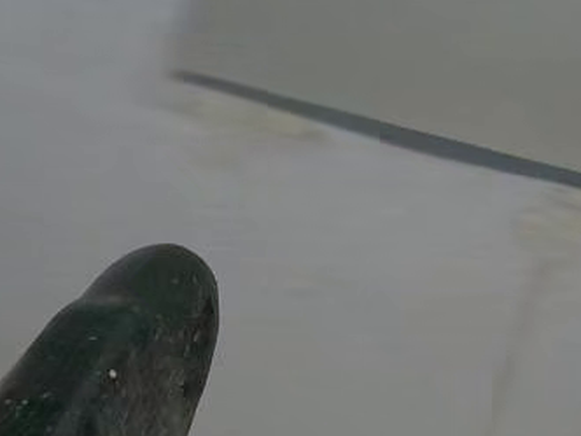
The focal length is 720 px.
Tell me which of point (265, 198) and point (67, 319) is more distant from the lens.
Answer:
point (265, 198)
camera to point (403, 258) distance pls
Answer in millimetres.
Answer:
roughly 457 millimetres
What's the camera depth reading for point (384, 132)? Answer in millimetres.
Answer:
roughly 429 millimetres
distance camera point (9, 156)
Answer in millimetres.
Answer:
roughly 449 millimetres
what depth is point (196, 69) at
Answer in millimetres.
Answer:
roughly 424 millimetres
